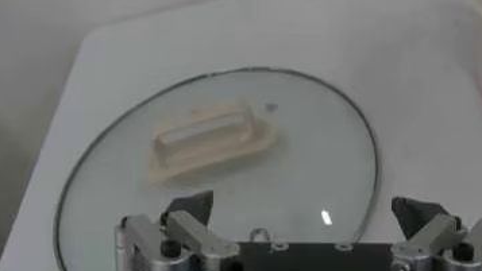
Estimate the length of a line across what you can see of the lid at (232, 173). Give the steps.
Actual size ≈ 28.2 cm
Opposite edges: (55, 239), (368, 124)
Apparent size = √((368 - 55)² + (239 - 124)²) = 333 px
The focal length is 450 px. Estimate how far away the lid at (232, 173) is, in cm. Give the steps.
Depth = focal length × actual size / apparent size = 450 × 28.2 / 333 = 38.1 cm
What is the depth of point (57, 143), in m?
0.464
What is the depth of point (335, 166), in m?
0.370
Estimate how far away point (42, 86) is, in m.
0.697
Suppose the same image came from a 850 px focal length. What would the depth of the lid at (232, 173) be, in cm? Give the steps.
Depth = focal length × actual size / apparent size = 850 × 28.2 / 333 = 72.0 cm
